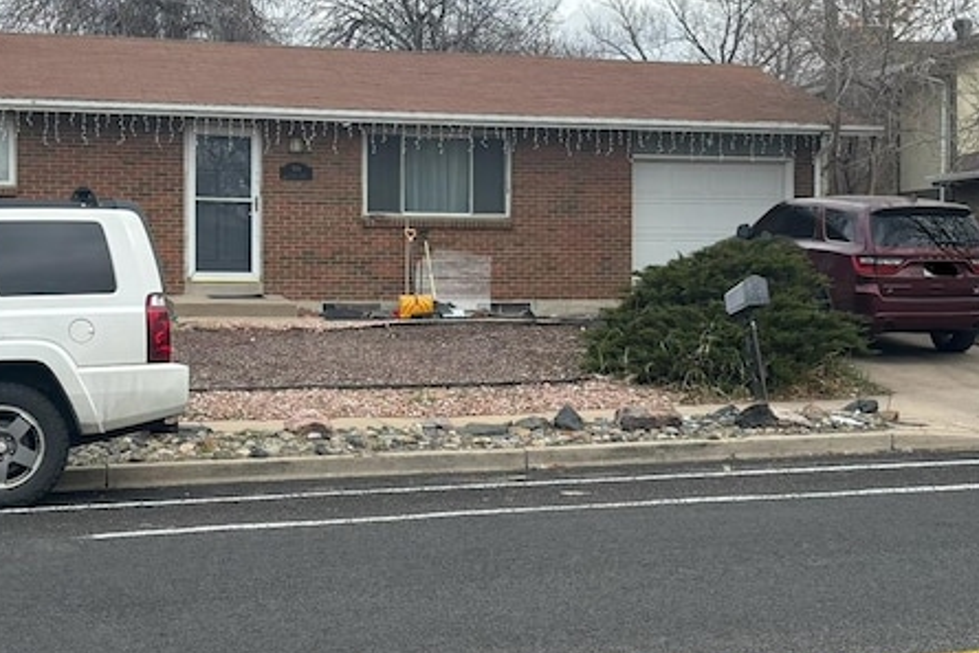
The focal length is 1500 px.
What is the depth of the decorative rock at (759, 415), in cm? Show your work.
Edge pixels: (734, 421), (779, 418)
Real span: about 35.8 cm
Apparent span = sqrt((779 - 734)^2 + (421 - 418)^2) = 45 px
Distance from the camera = focal length * real span / apparent span = 1500 * 35.8 / 45 = 1193.3 cm
